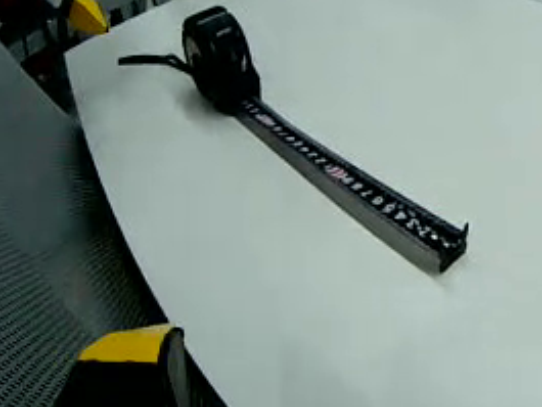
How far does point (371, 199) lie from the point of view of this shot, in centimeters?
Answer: Roughly 27.8 cm from the viewpoint.
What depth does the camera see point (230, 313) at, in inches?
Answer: Point (230, 313) sits about 10.2 in away.
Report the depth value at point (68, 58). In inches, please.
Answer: Around 25.0 in.
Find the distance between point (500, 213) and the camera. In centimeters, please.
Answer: The camera is 25.7 cm from point (500, 213).
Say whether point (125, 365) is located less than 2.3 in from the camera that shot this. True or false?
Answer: false
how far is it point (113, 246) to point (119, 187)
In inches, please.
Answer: roughly 2.1 in
